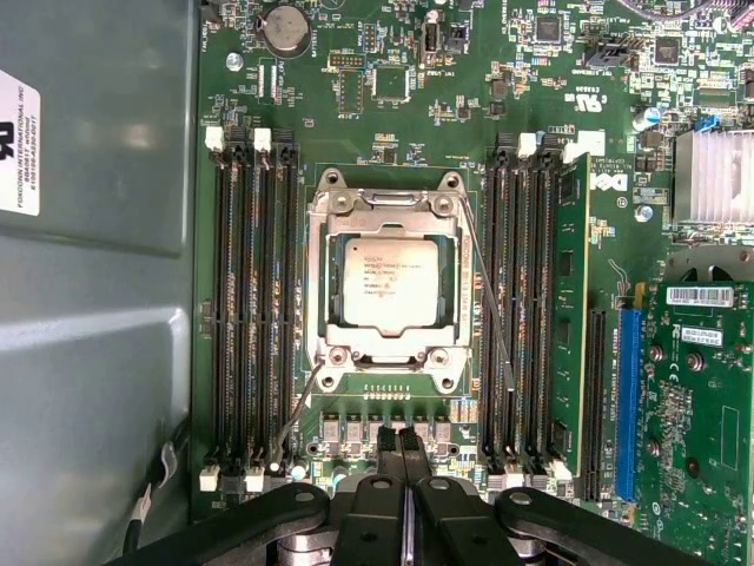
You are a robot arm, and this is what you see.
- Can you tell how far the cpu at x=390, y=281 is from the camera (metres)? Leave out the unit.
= 0.21
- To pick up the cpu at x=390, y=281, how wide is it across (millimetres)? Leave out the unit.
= 44
